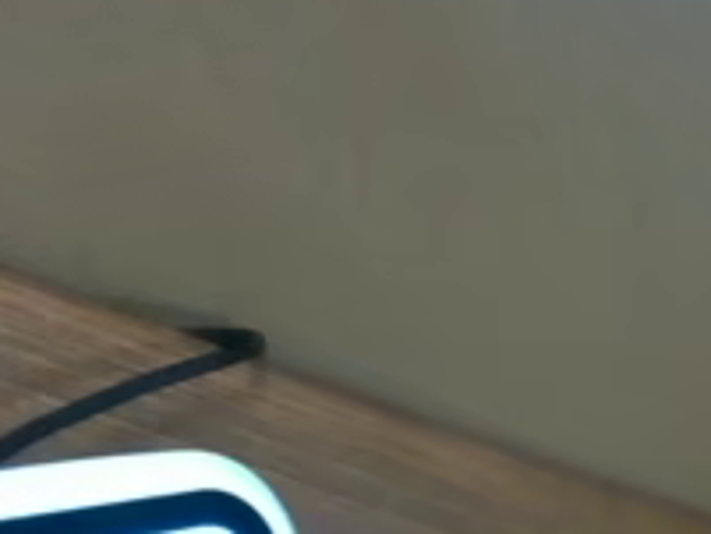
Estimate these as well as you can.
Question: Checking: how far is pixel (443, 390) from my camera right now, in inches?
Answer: ~15.1 in.

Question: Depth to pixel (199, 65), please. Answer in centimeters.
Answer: ~27.4 cm.

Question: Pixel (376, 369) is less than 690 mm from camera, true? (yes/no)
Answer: Yes.

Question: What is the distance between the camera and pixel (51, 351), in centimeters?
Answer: ~31.7 cm.

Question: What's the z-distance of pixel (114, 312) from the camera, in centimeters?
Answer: ~33.7 cm.

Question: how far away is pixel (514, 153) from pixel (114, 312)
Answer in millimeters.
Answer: ~123 mm.

